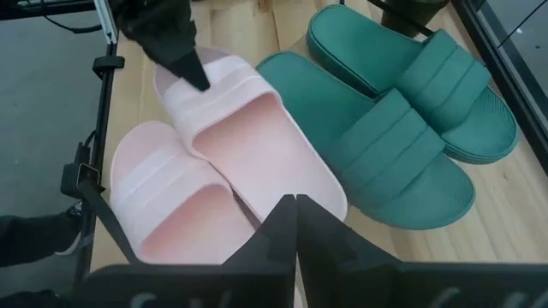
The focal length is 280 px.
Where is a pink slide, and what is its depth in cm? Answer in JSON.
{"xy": [238, 131], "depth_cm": 27.7}
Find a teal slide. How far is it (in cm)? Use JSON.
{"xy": [378, 145], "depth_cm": 25.6}
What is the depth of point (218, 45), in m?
0.571
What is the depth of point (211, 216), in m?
0.258
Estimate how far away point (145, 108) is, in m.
0.515
